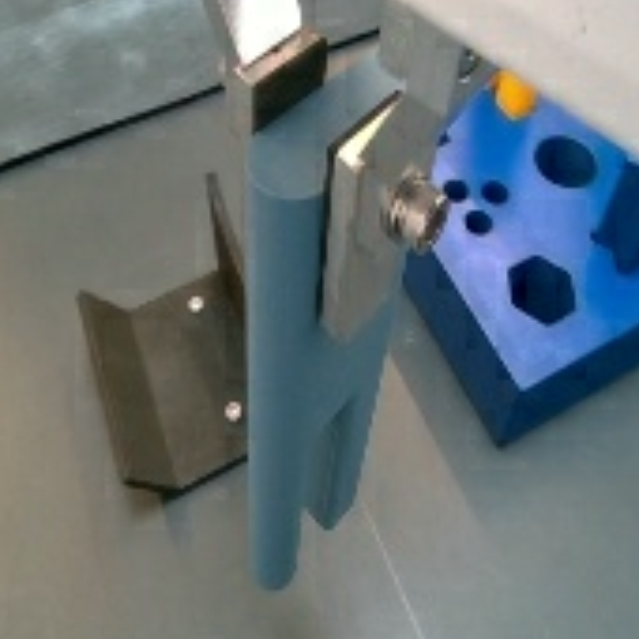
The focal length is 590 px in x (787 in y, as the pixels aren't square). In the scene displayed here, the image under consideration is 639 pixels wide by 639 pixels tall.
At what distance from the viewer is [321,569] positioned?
336 mm

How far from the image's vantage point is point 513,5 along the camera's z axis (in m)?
0.07

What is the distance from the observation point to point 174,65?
0.54 metres

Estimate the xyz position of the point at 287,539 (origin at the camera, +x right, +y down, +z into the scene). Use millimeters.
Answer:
(-12, 59, 208)

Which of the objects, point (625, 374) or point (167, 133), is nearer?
point (625, 374)

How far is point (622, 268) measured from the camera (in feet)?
1.26

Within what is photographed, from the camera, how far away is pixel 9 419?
0.38m

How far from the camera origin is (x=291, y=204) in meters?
0.13

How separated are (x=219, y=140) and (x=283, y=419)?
0.39 meters

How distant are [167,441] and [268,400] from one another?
0.23 metres

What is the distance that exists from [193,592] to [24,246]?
0.27 metres

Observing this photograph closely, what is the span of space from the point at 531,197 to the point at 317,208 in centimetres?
32.4

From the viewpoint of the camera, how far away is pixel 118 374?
1.204 ft

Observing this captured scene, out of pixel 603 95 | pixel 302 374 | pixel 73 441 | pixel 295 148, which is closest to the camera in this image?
pixel 603 95

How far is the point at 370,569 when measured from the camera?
33.7cm

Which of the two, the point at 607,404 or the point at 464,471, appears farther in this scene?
the point at 607,404

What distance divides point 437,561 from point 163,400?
0.19 metres

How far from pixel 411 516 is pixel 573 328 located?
0.13 m

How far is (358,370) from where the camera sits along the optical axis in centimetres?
18.7

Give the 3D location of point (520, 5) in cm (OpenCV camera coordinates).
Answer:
(2.4, -2.8, 7.5)

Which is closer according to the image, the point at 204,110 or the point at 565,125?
the point at 565,125

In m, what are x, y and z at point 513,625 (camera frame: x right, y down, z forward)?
(0.107, 0.127, 0.323)

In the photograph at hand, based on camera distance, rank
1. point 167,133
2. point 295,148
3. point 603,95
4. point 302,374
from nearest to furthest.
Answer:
point 603,95 < point 295,148 < point 302,374 < point 167,133
